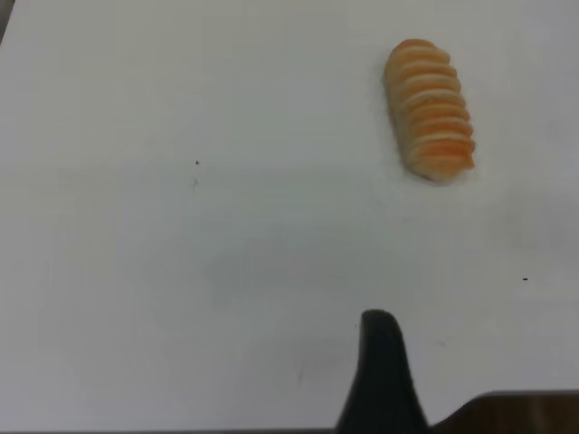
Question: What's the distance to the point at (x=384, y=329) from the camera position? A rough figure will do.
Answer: 0.11 metres.

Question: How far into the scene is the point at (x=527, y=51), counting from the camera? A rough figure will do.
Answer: 0.57 metres.

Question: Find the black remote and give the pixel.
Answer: Black remote not visible.

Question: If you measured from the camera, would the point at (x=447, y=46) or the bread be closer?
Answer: The bread.

